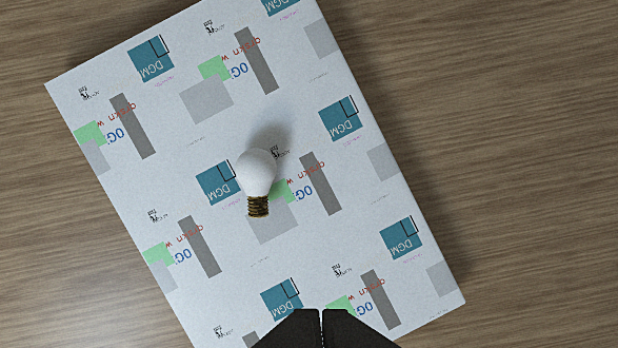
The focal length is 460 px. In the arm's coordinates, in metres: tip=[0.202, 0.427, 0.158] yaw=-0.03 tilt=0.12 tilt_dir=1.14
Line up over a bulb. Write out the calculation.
Bulb: pixel (256, 179)
Spot straight below the gripper: (293, 209)
Error right in the picture ~ -0.021 m
Error up in the picture ~ 0.021 m
Picture right, in the arm's axes = (cos(yaw), sin(yaw)) = (cos(-0.03), sin(-0.03)) = (1.000, -0.030)
Picture up, in the arm's axes = (-sin(yaw), cos(yaw)) = (0.030, 1.000)
Move = error right * picture right + error up * picture up = -0.021 * (1.000, -0.030) + 0.021 * (0.030, 1.000) = (-0.020, 0.022) m
Target = tip + move = (0.202, 0.427) + (-0.020, 0.022) = (0.182, 0.449) m
Distance to move = sqrt((-0.020)**2 + 0.022**2) = 0.030 m
Lined up to begin with (within 0.02 m)? 0.030 >= 0.02, so no
